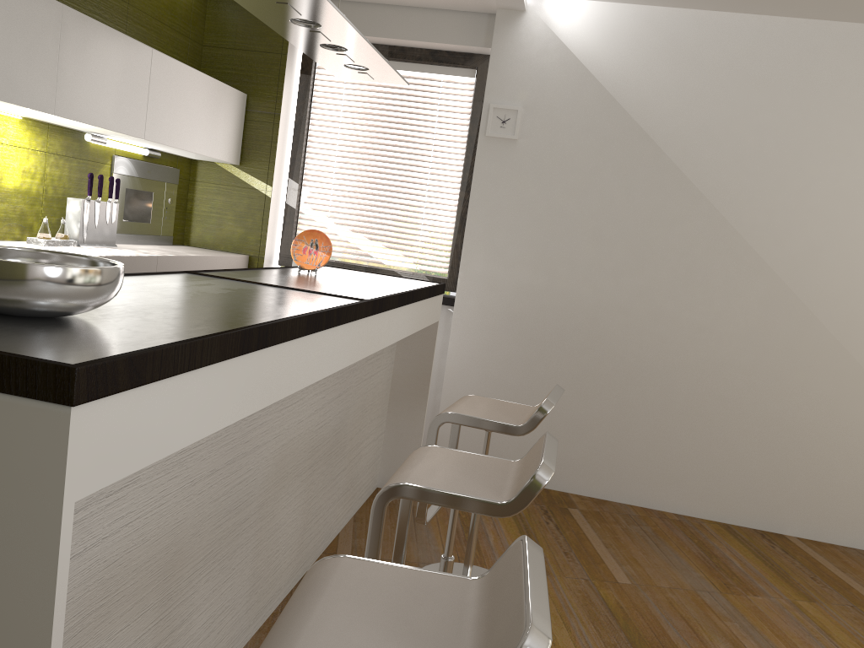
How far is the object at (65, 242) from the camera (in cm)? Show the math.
Endpoints: (48, 242), (77, 242)
Real size ≈ 13.4 cm
Apparent size = 77 - 48 = 29 px
Focal length ≈ 750 px
Distance = focal length * real size / apparent size = 750 * 13.4 / 29 = 346.6 cm
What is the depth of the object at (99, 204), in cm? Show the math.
Endpoints: (100, 174), (97, 226)
Real size ≈ 25.4 cm
Apparent size = sqrt((100 - 97)^2 + (226 - 174)^2) = 52 px
Distance = focal length * real size / apparent size = 750 * 25.4 / 52 = 366.3 cm
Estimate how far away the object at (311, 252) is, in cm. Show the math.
Endpoints: (290, 249), (332, 249)
Real size ≈ 18.3 cm
Apparent size = 332 - 290 = 42 px
Distance = focal length * real size / apparent size = 750 * 18.3 / 42 = 326.8 cm
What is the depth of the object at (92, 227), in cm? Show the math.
Endpoints: (65, 221), (117, 221)
Real size ≈ 25.7 cm
Apparent size = 117 - 65 = 52 px
Distance = focal length * real size / apparent size = 750 * 25.7 / 52 = 370.7 cm
